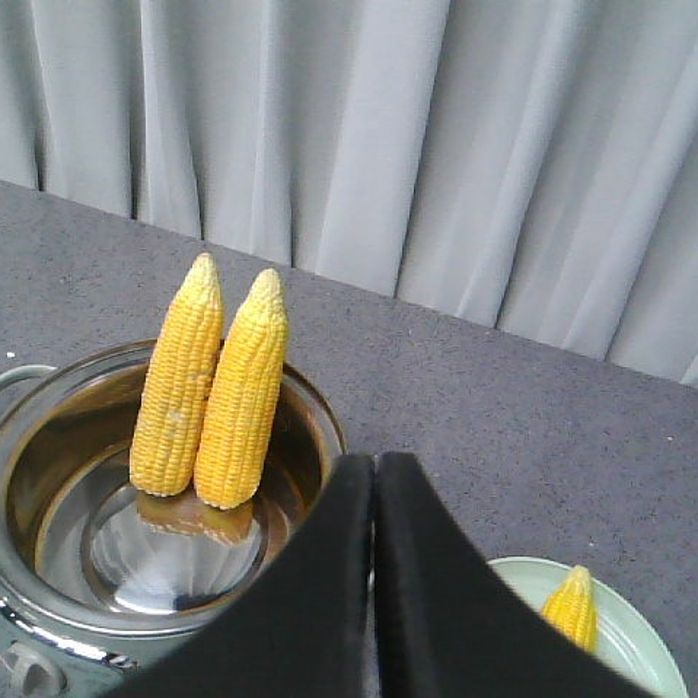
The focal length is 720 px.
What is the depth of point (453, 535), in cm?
8.6
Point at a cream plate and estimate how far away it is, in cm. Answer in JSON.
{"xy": [630, 647], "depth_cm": 53.4}
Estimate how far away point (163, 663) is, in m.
0.062
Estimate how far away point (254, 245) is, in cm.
85.2
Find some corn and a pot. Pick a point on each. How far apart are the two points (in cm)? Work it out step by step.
Corn: pixel (182, 363), depth ≈ 51.1 cm
Pot: pixel (108, 571), depth ≈ 50.2 cm
Gap in the image plane ≈ 15.1 cm
Depth gap = 51.1 - 50.2 = 0.9 cm
Straight-line distance = √(gap in the image plane² + depth gap²) = √(15.1² + 0.9²) = 15.1 cm
